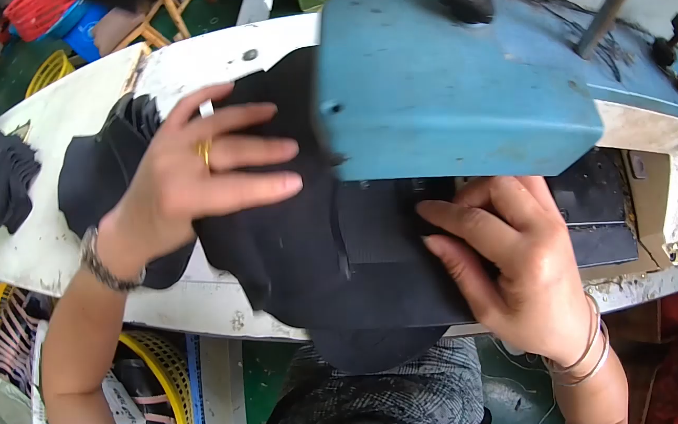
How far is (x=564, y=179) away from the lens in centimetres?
19.5

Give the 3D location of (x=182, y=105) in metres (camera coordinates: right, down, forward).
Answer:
(-0.108, -0.074, 0.194)

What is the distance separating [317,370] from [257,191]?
0.363 metres

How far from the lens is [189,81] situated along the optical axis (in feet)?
1.661

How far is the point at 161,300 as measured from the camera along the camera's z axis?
16.04 inches

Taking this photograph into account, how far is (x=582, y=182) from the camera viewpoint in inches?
7.55

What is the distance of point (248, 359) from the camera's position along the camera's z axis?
3.663 ft

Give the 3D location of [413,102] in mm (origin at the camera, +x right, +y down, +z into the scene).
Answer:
(24, -35, 97)

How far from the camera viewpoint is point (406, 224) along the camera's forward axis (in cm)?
20.6

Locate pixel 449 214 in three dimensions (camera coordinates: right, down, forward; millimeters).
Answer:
(61, 1, 172)

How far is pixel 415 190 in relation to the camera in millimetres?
211

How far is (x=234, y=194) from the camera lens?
0.183 meters

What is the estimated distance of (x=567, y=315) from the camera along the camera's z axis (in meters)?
0.139
